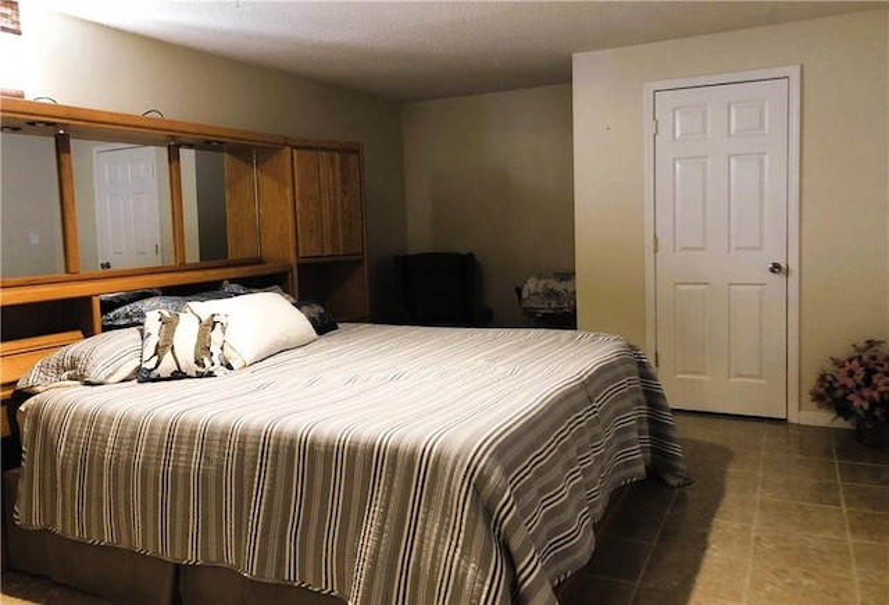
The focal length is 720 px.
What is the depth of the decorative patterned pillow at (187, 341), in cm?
276.0
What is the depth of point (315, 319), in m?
3.727
